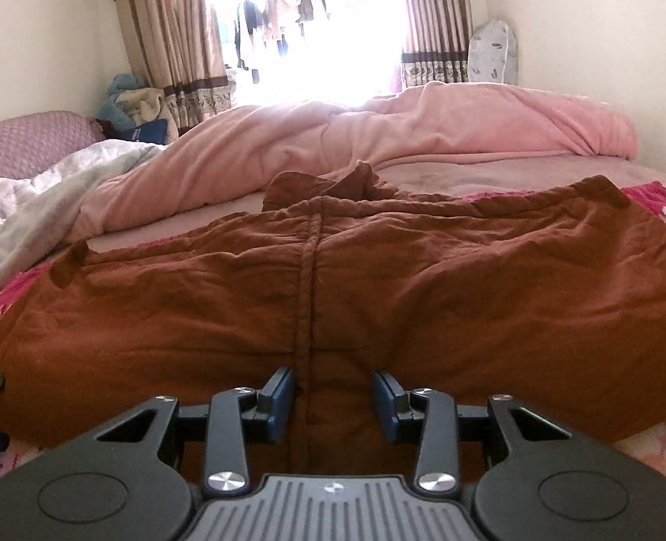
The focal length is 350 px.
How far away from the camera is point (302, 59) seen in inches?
98.09

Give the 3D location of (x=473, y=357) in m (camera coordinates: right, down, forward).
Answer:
(0.056, 0.034, 0.133)

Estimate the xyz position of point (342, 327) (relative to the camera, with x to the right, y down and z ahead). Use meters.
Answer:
(0.004, 0.023, 0.145)

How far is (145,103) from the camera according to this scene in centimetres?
184.6

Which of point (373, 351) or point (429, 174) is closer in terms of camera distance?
point (373, 351)

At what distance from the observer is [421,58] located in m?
2.161

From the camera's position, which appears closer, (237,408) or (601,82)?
(237,408)

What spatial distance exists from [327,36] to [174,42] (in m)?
1.166

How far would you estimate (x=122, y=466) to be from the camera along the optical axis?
0.053 m

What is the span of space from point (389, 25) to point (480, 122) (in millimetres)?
2208

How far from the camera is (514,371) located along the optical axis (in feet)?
0.410

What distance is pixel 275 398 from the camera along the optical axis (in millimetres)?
99

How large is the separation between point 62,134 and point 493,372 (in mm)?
1959

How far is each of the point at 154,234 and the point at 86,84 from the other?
6.459ft

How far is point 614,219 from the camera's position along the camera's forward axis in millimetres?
217

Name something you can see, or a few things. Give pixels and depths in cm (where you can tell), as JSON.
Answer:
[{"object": "rumpled pink duvet", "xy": [379, 131], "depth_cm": 66.6}, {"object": "bed", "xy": [475, 167], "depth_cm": 60.0}, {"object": "white quilt", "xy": [10, 222]}, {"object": "brown garment", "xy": [331, 299], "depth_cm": 15.3}, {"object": "mauve pillow", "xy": [19, 140]}]

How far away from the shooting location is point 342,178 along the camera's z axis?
349 mm

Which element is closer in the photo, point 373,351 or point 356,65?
point 373,351
